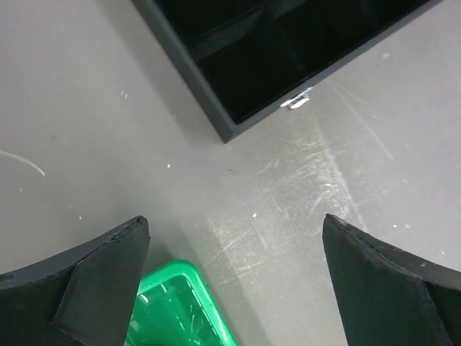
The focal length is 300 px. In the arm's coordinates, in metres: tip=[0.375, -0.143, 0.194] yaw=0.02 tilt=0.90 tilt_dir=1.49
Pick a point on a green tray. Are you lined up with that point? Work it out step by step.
Green tray: at (176, 317)
Spot straight below the gripper: (216, 205)
Error right in the image ≈ -0.044 m
Error up in the image ≈ -0.122 m
Image right, in the arm's axes = (cos(yaw), sin(yaw)) = (cos(0.02), sin(0.02)) = (1.000, 0.020)
Image up, in the arm's axes = (-sin(yaw), cos(yaw)) = (-0.020, 1.000)
Move = error right × image right + error up × image up = -0.044 × (1.000, 0.020) + (-0.122) × (-0.020, 1.000) = (-0.042, -0.123) m
New position = tip + move = (0.375, -0.143) + (-0.042, -0.123) = (0.333, -0.266) m
Distance to move = √((-0.042)² + (-0.123)²) = 0.130 m
Lined up (within 0.02 m)? 0.130 ≥ 0.02, so no
